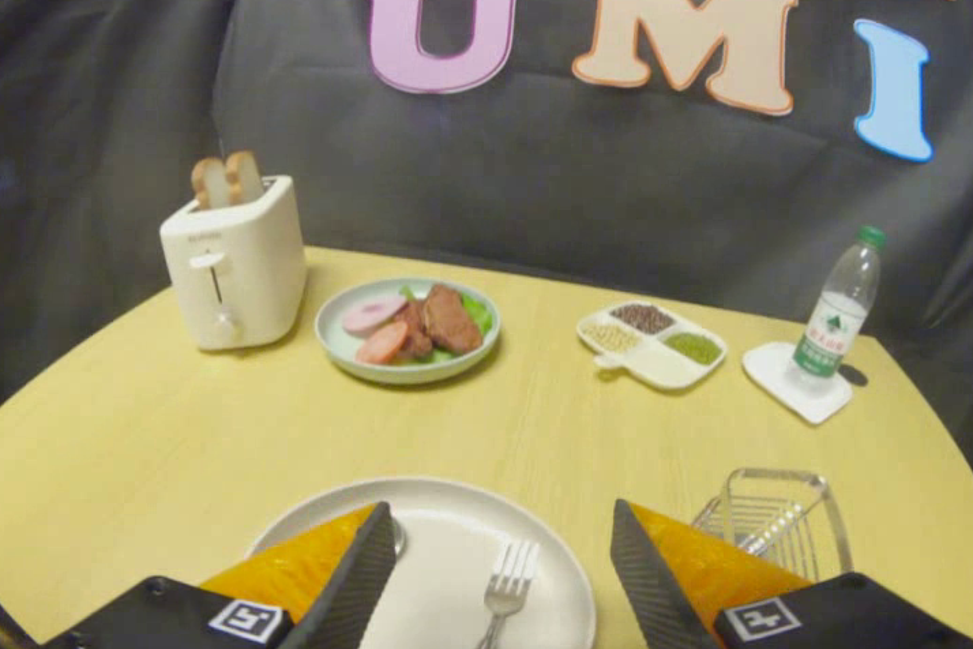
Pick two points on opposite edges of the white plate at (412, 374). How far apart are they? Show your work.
Actual size ~ 22.1 cm
Edge pixels: (316, 330), (500, 330)
Apparent size = 500 - 316 = 184 px
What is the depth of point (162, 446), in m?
0.31
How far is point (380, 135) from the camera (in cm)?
70.2
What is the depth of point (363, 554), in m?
0.11
